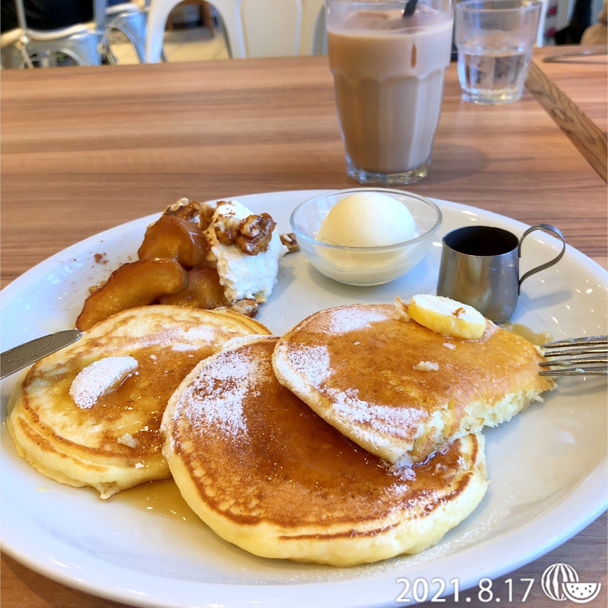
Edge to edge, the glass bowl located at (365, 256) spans 6.7 cm.
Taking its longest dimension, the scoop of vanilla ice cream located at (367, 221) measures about 4.7 cm.
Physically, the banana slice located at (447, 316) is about 3.2 cm in length.
